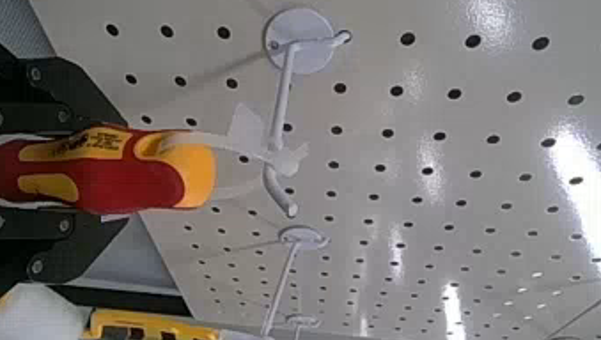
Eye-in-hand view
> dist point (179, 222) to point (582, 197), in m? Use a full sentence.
The real-world distance between point (179, 222) and point (582, 197) is approximately 0.286m.
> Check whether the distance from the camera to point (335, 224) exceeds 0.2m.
Yes.
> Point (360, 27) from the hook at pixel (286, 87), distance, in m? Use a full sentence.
The segment joining point (360, 27) and the hook at pixel (286, 87) has a length of 0.051m.
